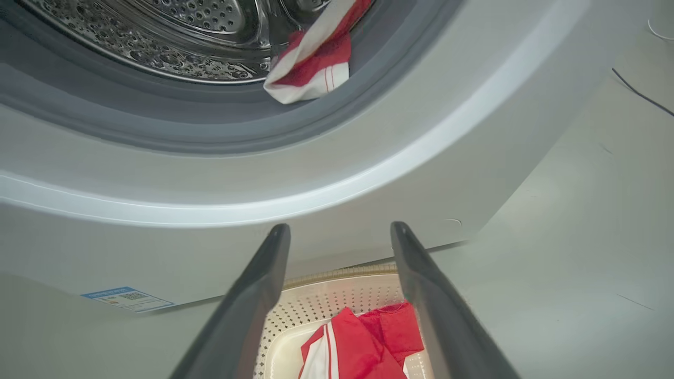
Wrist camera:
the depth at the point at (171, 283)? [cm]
About 33.1 cm
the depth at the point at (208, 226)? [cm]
About 24.0 cm
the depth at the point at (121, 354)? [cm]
About 35.9 cm
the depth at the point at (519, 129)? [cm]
About 22.7 cm
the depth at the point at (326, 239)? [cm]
About 31.4 cm
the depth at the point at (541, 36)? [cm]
About 16.0 cm
